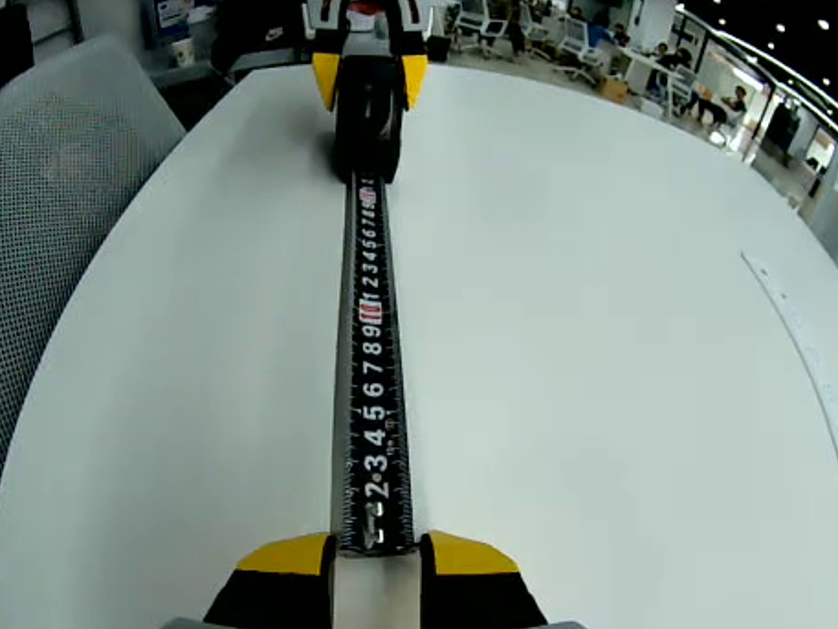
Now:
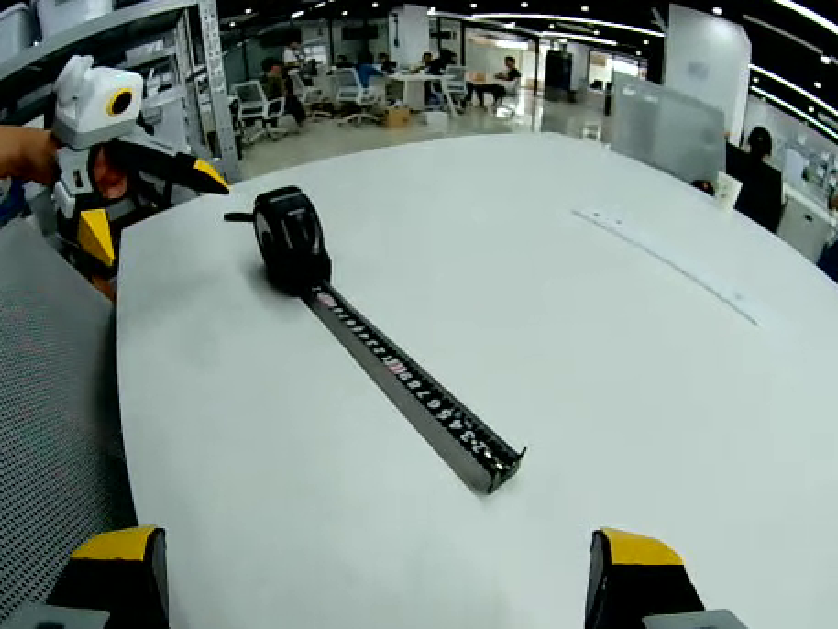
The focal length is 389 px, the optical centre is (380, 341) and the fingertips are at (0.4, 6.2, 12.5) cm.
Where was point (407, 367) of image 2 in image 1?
[385, 320]
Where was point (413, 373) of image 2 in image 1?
[385, 329]
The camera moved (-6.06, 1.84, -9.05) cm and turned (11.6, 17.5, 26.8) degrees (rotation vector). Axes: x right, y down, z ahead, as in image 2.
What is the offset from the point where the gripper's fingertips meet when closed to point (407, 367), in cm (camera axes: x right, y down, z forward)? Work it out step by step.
Match in image 1: (385, 320)
Lens distortion: small
Without the rotation = (385, 320) rotated by (-11.6, -17.5, -26.8) degrees = (275, 426)
Shift in x = 275 − 407 = -132 px
Pixels from centre = 275 − 380 = -105 px
Depth = (focal length × move right − pixels from centre × move ahead) ÷ shift = (389 × (-6.06) − (-105) × (-9.05)) ÷ (-132) = (-2357.34 − 950.25) ÷ (-132) = -3307.59 ÷ (-132) = 25.1 cm
Right of the camera = (x − centre x) × depth ÷ focal length = (407 − 380) × 25.1 ÷ 389 = 1.7 cm
Down from the camera = (y − centre y) × depth ÷ focal length = (367 − 341) × 25.1 ÷ 389 = 1.7 cm
From the fingertips = (right, down, depth) − fingertips = (1.7, 1.7, 25.1) − (0.4, 6.2, 12.5) = (1.3, -4.5, 12.6) cm
Between the fingers? no
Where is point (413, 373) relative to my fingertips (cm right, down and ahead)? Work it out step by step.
Match in image 1: (385, 329)
Lens distortion: small
Without the rotation = (385, 329) rotated by (-11.6, -17.5, -26.8) degrees = (279, 435)
Shift in x = 279 − 413 = -134 px
Pixels from centre = 279 − 380 = -101 px
Depth = (focal length × move right − pixels from centre × move ahead) ÷ shift = (389 × (-6.06) − (-101) × (-9.05)) ÷ (-134) = (-2357.34 − 914.05) ÷ (-134) = -3271.39 ÷ (-134) = 24.4 cm
Right of the camera = (x − centre x) × depth ÷ focal length = (413 − 380) × 24.4 ÷ 389 = 2.1 cm
Down from the camera = (y − centre y) × depth ÷ focal length = (373 − 341) × 24.4 ÷ 389 = 2.0 cm
From the fingertips = (right, down, depth) − fingertips = (2.1, 2.0, 24.4) − (0.4, 6.2, 12.5) = (1.7, -4.2, 11.9) cm
Between the fingers? no
